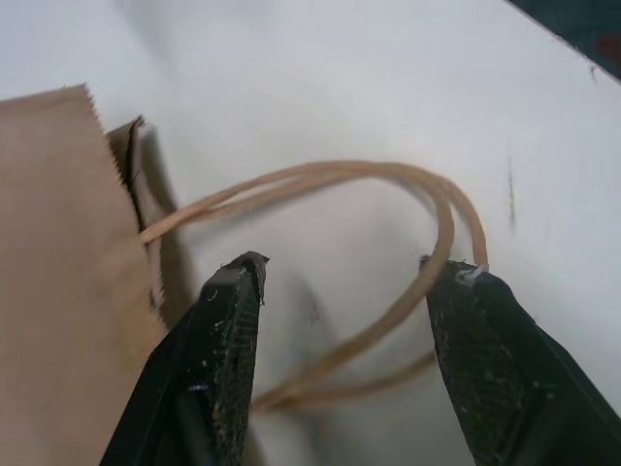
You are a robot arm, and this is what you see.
Of the two, the spot at pixel (x=237, y=197) and the spot at pixel (x=341, y=343), which is closest to the camera? Answer: the spot at pixel (x=341, y=343)
What's the distance between the spot at pixel (x=316, y=317) and the spot at pixel (x=382, y=203)? Answer: about 4.4 centimetres
How far apart, point to point, are the spot at pixel (x=341, y=343) and the spot at pixel (x=570, y=68)? Answer: about 11.0 centimetres
Tell me the distance between the camera and the spot at pixel (x=382, y=203). Answer: about 12.7 centimetres
More than 5.3 centimetres between the camera and the spot at pixel (x=570, y=68)? Write 1 for yes and 0 for no. Answer: 1
I'd like to know the distance between the spot at pixel (x=315, y=126) and the spot at pixel (x=596, y=76). Answer: about 8.8 centimetres
Estimate how far from the lens the spot at pixel (x=316, y=317) is. Answer: about 12.8 centimetres
Quick one: depth of the spot at pixel (x=596, y=76)? Answer: about 11.2 centimetres
